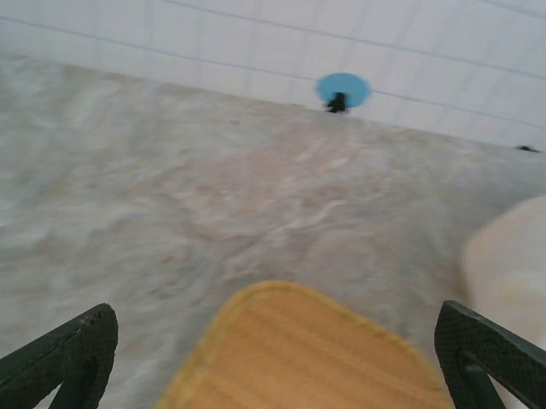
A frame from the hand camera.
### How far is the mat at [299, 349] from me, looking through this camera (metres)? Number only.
0.270

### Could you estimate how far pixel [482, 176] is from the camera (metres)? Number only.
0.511

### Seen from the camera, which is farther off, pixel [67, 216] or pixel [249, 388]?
pixel [67, 216]

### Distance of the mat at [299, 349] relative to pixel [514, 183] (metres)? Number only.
0.461

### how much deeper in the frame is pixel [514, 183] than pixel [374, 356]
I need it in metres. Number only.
0.243

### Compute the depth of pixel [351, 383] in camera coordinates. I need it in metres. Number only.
0.261

